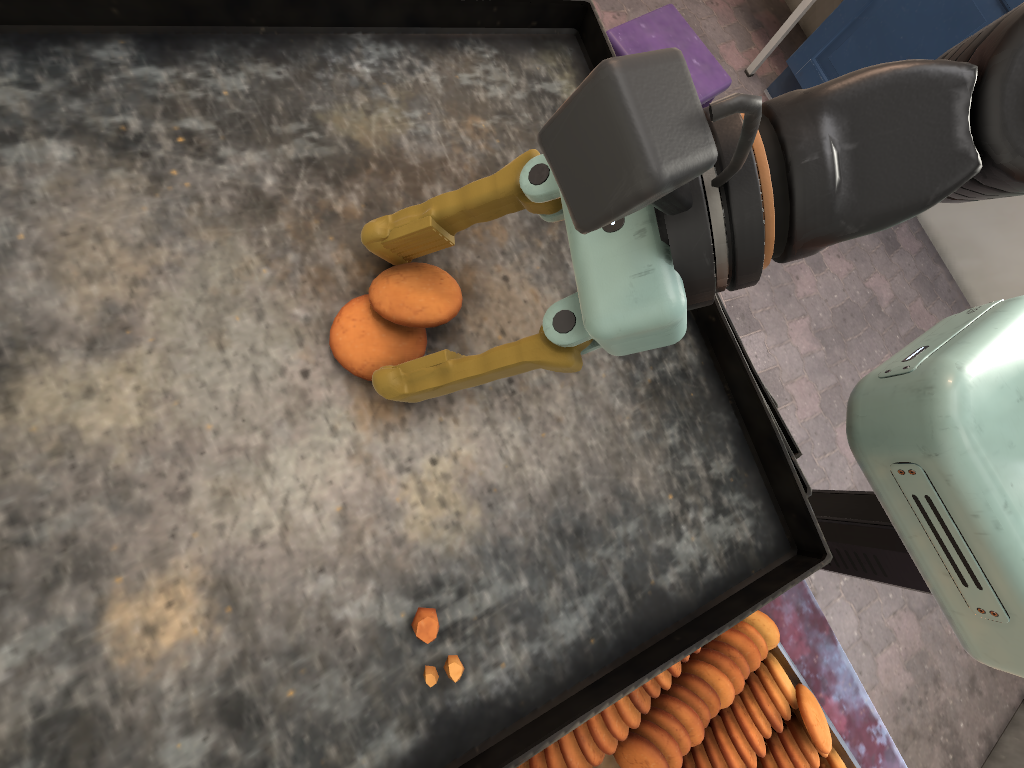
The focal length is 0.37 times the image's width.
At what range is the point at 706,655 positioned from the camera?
35.6cm

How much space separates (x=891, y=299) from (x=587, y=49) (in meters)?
2.19

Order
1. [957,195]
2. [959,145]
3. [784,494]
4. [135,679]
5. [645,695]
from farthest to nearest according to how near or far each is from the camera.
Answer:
[645,695] > [784,494] > [135,679] > [957,195] > [959,145]

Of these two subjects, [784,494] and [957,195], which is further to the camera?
[784,494]

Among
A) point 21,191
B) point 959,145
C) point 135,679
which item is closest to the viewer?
point 959,145

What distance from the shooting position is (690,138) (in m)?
0.08

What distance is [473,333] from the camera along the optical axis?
22.8 centimetres

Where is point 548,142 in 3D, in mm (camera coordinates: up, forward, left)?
(50, 83, -8)

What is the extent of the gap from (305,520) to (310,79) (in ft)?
0.80

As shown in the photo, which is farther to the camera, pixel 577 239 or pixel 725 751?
pixel 725 751

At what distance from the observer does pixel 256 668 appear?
0.557 ft

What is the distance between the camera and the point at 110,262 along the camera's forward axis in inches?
7.34

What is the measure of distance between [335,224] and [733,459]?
277mm

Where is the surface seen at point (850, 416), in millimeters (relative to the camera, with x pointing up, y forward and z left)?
(-28, 353, -296)

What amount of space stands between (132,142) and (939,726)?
2.38m

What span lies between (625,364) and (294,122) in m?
0.24

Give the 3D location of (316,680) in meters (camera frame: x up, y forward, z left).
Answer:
(-0.128, 0.174, 0.085)

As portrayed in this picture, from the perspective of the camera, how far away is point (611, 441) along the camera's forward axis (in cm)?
23.8

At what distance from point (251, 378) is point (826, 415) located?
1.87 metres

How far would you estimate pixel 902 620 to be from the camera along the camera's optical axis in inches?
55.68

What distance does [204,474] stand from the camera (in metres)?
0.18

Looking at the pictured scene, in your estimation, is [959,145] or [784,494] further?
[784,494]

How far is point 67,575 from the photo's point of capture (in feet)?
0.52
